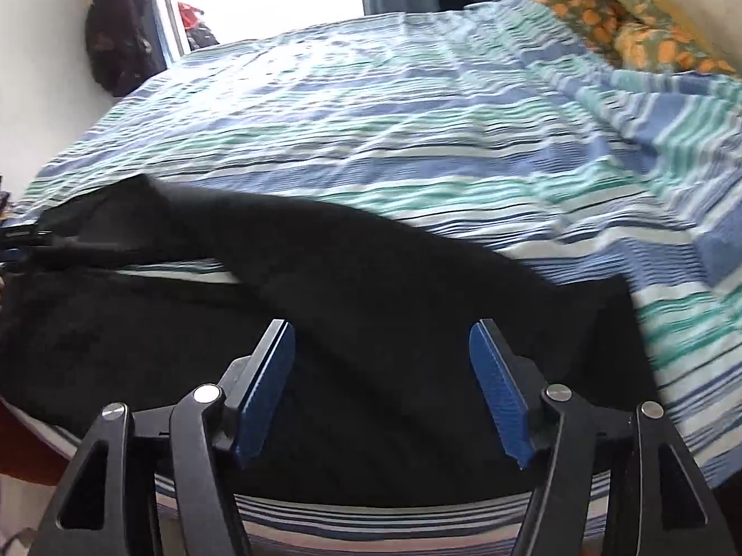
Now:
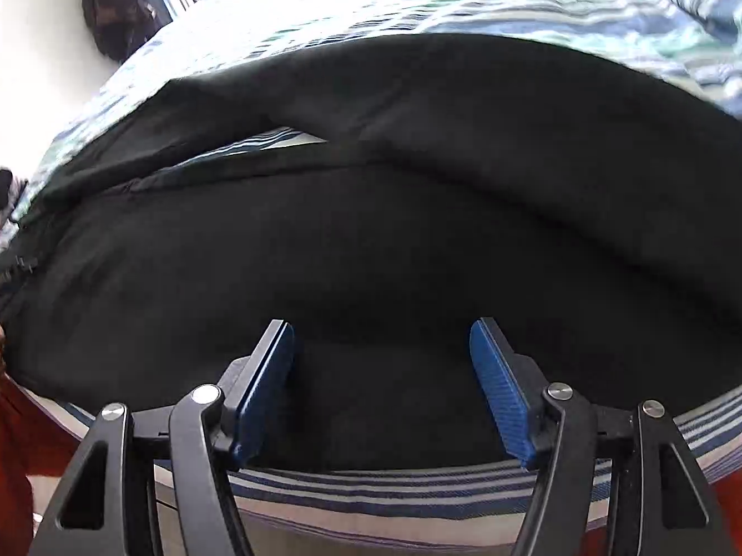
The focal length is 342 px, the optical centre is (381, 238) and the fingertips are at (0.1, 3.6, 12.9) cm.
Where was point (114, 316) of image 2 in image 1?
[101, 374]
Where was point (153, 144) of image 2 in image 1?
[124, 233]
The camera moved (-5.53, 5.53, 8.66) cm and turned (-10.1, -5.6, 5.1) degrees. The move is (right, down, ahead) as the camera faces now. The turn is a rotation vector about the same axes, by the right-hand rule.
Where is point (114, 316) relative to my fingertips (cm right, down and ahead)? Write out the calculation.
Same point in image 1: (101, 374)
Lens distortion: too large to triangulate
Depth by eye ≈ 14.2 cm
Right of the camera ≈ -14.7 cm
Down from the camera ≈ 4.3 cm
Offset = (right, down, depth) - fingertips = (-14.7, 4.3, 14.2) - (0.1, 3.6, 12.9) = (-14.8, 0.7, 1.3) cm
If I closed now, would that point be between the fingertips? no
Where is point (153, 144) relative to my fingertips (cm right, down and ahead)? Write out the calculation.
Same point in image 1: (124, 233)
Lens distortion: too large to triangulate
Depth by eye ≈ 24.5 cm
Right of the camera ≈ -20.1 cm
Down from the camera ≈ -8.3 cm
Offset = (right, down, depth) - fingertips = (-20.1, -8.3, 24.5) - (0.1, 3.6, 12.9) = (-20.2, -11.9, 11.6) cm
If I closed now, would that point be between the fingertips? no
